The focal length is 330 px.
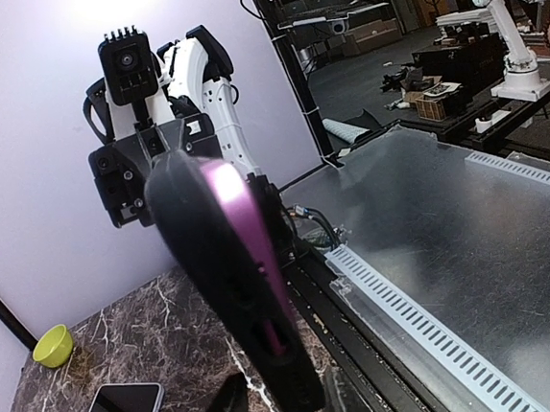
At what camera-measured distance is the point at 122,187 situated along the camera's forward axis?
230 millimetres

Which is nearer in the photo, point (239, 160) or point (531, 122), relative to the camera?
point (239, 160)

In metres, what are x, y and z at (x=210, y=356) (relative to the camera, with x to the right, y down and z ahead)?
(-0.097, 0.227, 0.454)

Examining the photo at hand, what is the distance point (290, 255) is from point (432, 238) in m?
0.246

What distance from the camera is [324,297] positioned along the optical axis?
18.78 inches

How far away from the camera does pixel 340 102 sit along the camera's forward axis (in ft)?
14.221

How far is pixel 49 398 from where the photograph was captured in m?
0.483

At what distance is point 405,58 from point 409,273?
18.136 feet

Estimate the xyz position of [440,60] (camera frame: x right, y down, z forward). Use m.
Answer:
(1.746, -1.550, 2.965)

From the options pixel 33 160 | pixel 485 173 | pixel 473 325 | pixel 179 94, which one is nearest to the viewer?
pixel 473 325

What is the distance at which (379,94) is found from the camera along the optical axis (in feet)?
13.151

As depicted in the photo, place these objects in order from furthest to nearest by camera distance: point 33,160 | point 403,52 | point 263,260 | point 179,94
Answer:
point 403,52 → point 33,160 → point 179,94 → point 263,260

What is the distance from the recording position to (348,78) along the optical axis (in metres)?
5.233

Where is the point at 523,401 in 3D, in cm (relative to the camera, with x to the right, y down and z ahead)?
(23.9, 18.7, 21.3)

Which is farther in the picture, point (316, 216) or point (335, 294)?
point (316, 216)

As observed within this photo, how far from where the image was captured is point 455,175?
57.7cm

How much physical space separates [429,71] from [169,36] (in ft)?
11.087

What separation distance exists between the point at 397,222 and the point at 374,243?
0.060 m

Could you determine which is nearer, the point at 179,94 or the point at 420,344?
the point at 420,344

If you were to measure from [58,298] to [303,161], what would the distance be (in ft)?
2.529

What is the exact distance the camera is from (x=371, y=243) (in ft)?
1.721

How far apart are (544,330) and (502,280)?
94 millimetres

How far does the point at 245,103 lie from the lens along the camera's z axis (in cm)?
75.9
